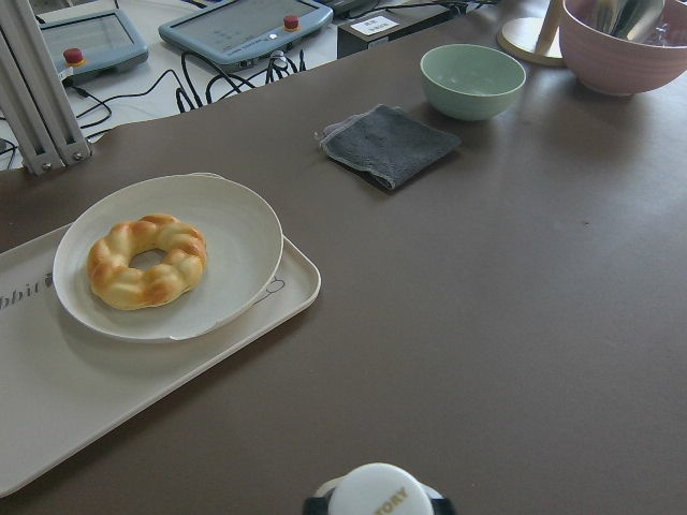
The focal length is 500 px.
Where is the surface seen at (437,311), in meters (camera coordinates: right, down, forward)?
(0.083, 0.046, 0.446)

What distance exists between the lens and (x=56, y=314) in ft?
1.399

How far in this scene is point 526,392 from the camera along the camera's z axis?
0.396 metres

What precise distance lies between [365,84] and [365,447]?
1.692 feet

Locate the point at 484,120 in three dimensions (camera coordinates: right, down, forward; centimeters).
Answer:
(18.4, -18.3, 65.3)

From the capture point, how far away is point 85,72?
0.852 metres

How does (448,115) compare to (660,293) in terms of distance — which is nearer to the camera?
(660,293)

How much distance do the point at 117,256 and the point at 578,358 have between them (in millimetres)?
404

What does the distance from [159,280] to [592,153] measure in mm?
520

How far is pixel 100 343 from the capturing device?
410 millimetres

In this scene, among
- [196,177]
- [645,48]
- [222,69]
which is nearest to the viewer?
[196,177]

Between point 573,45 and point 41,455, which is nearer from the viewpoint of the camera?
point 41,455

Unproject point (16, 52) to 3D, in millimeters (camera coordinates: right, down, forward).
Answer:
(-306, -195, 463)

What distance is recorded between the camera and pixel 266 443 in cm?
36.2

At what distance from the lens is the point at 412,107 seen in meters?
0.666

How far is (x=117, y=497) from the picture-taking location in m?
0.334

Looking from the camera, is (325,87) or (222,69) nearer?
(325,87)

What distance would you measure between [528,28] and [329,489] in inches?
33.69

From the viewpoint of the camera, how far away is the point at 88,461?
13.72 inches

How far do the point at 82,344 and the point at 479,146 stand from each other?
481 millimetres

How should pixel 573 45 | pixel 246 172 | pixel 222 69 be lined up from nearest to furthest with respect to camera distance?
pixel 246 172, pixel 573 45, pixel 222 69

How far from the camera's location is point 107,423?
363 mm

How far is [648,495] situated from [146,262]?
0.442 m
